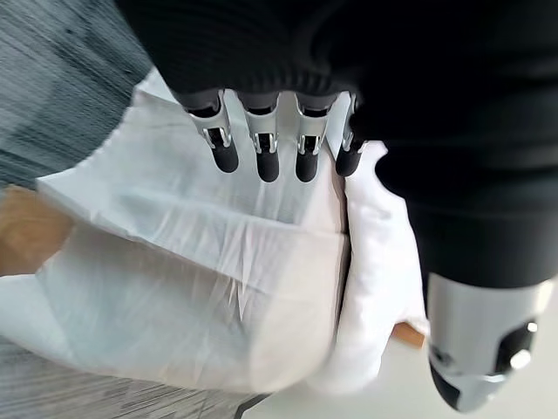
Check which of the surface at 457,394 and the surface at 240,304 is farther from the camera. Answer in a sentence.
I'd go with the surface at 240,304.
Does the surface at 78,92 sit beyond the 40 centimetres mark from the camera? Answer yes or no.
Yes.
Report the point-to-point distance between the surface at 200,45 and the surface at 78,92. Tell me briefly.
Straight line: 60.5 centimetres.
distance camera the surface at 200,45
Answer in a sentence.
It's about 6.2 centimetres away.
